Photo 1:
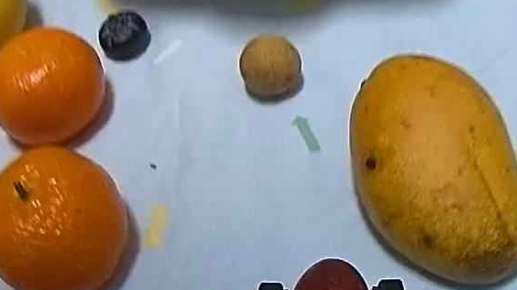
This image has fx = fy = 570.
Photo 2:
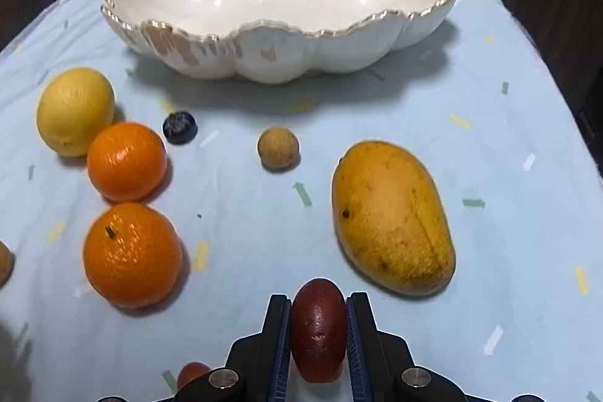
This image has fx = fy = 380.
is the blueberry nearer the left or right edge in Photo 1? left
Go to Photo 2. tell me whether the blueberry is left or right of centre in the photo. left
